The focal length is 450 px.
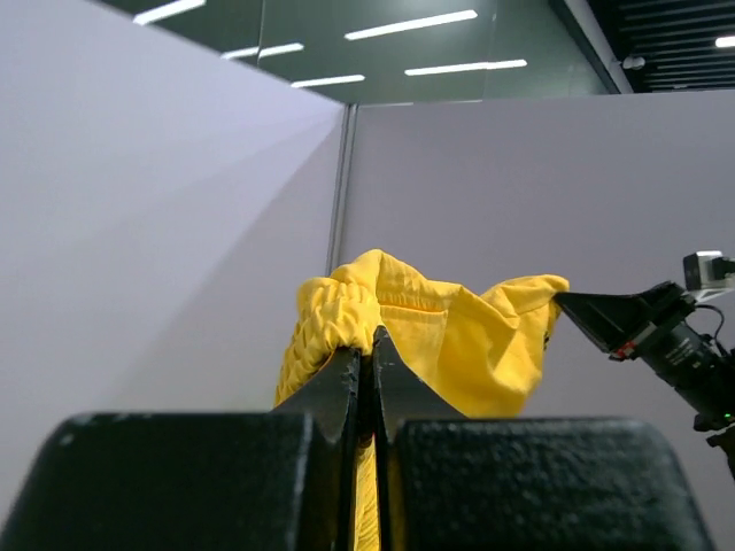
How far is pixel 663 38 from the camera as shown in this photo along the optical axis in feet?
10.19

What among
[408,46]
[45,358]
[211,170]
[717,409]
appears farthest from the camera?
[408,46]

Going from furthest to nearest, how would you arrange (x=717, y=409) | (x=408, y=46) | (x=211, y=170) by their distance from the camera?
1. (x=408, y=46)
2. (x=211, y=170)
3. (x=717, y=409)

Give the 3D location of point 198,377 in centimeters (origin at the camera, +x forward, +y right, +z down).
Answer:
(95.8, -37.2, 21.7)

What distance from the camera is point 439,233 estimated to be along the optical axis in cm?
109.4

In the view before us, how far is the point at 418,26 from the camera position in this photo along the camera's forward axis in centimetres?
251.4

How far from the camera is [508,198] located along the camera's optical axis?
1.01 metres

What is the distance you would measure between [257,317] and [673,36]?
142.54 inches

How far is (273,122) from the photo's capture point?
1.02 m

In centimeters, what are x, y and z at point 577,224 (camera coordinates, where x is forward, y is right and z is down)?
(92.7, 43.4, -11.0)

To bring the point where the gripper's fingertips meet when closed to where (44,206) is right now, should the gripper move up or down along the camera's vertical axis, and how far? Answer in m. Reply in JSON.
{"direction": "up", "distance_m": 0.128}

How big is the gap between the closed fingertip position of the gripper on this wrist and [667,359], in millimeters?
435

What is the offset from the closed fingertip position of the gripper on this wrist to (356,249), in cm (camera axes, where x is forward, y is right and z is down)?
(107.9, -3.5, -9.3)

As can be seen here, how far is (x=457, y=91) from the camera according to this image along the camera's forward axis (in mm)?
2848

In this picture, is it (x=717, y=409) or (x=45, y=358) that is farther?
(x=45, y=358)

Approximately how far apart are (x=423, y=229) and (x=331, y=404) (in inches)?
41.71

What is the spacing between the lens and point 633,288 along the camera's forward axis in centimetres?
85.9

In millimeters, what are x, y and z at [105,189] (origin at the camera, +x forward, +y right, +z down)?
(755, -453, -148)

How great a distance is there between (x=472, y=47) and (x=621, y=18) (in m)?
1.13

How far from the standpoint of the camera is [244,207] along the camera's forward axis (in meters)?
0.98

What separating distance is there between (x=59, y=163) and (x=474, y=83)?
277.4 cm

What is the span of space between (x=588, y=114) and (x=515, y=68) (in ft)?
7.61

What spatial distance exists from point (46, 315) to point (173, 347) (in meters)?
0.24

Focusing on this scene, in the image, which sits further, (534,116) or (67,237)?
(534,116)

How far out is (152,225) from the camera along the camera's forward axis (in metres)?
0.83

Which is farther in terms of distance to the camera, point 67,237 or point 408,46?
point 408,46

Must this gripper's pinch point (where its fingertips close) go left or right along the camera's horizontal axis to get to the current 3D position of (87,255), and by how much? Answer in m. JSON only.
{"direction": "left", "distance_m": 0.476}
